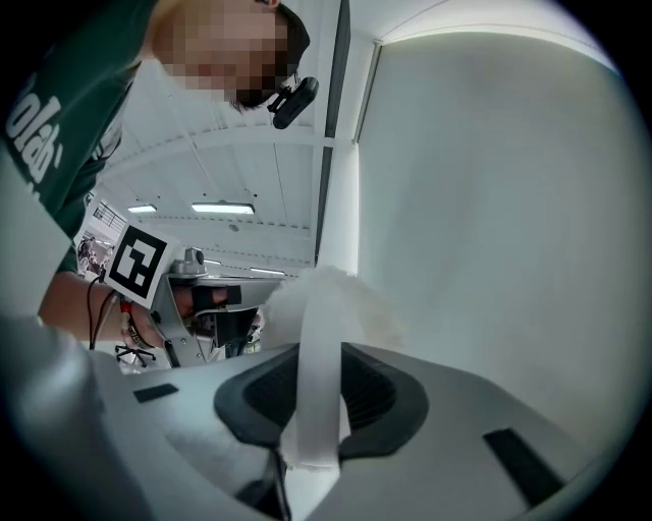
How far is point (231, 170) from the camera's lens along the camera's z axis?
5.442 feet

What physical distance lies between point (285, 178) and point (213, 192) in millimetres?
1295

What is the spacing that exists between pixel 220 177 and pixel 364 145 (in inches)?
79.84

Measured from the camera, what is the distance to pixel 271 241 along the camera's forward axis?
11.060ft

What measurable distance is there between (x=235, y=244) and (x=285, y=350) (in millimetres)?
4313

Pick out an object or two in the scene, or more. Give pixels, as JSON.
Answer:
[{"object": "white handle", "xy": [318, 392]}]

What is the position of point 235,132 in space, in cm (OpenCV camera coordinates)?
(-89.7, -131.7, 112.4)

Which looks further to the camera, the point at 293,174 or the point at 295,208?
the point at 295,208

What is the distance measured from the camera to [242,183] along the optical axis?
6.153 ft

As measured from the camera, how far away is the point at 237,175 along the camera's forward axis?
173.8 centimetres

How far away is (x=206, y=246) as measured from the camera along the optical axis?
4002 millimetres

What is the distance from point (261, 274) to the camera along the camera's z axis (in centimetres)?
485.9

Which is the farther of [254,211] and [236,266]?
[236,266]

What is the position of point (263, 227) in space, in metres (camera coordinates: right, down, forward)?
(-1.199, -0.713, 2.796)

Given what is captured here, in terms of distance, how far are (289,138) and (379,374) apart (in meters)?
1.673

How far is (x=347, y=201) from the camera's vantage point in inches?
31.31

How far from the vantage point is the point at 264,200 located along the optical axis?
86.62 inches

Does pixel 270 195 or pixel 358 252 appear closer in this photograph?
pixel 358 252
